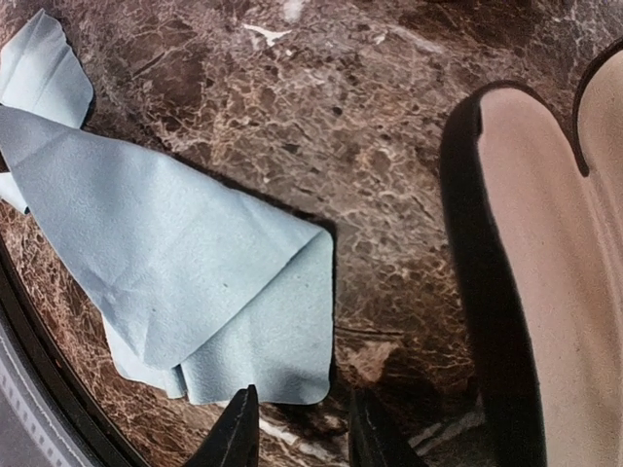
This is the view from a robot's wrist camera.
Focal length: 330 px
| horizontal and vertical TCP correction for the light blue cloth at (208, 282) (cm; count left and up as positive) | [3, 3] |
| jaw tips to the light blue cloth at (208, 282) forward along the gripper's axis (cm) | 2 |
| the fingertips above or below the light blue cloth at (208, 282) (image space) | below |
